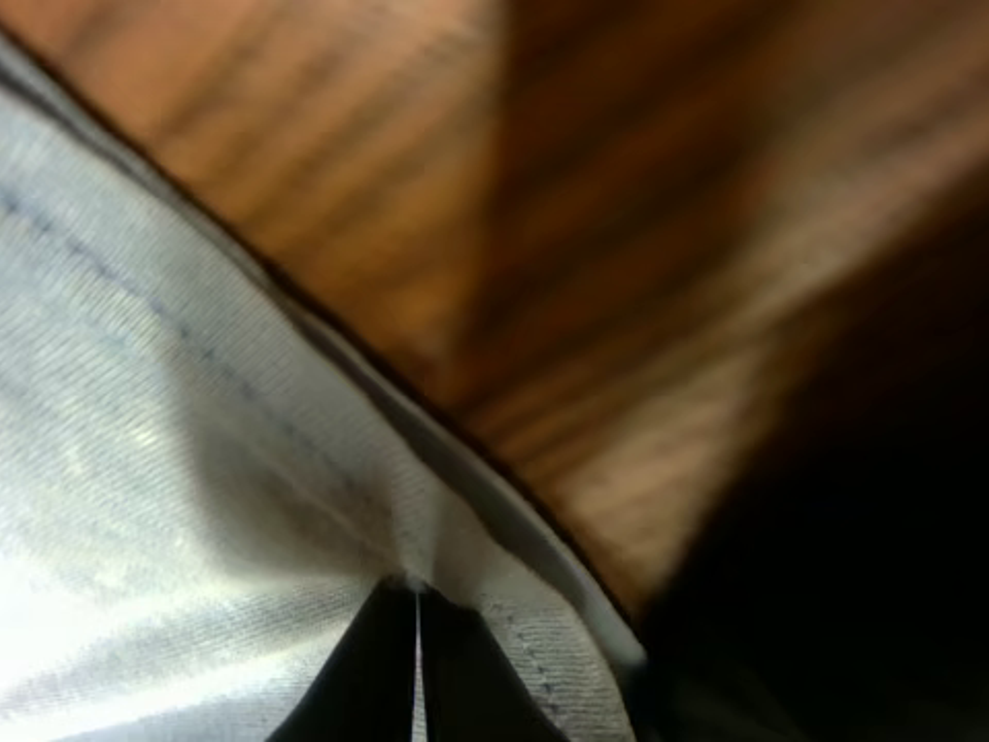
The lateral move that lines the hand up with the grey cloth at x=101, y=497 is 4.2 cm to the left.
